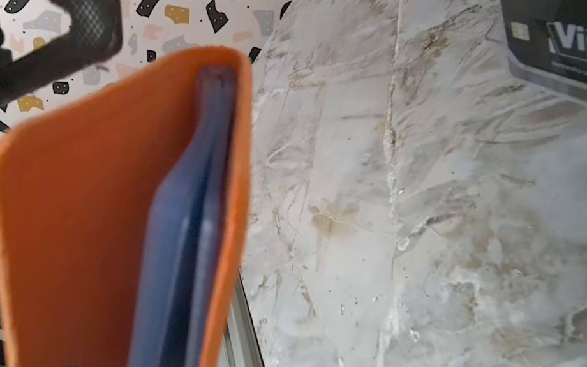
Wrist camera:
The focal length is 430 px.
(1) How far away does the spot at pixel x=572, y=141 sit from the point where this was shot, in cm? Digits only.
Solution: 23.7
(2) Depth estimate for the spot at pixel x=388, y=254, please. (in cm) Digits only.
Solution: 28.8
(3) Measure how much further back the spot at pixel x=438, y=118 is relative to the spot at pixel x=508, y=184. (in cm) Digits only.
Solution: 5.6
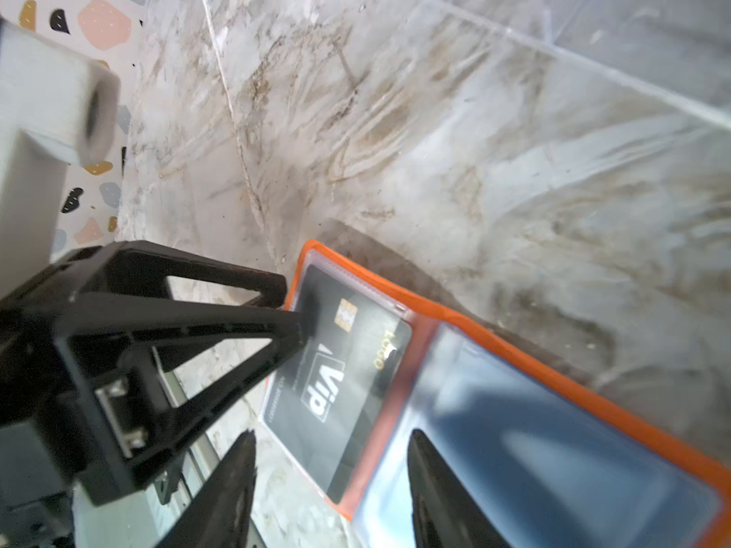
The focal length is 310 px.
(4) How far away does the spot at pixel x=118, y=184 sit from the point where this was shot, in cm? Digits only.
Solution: 46.4
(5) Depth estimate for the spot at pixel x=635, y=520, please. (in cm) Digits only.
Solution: 8.4
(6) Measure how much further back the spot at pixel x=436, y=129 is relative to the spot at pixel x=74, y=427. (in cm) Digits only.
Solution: 4.0
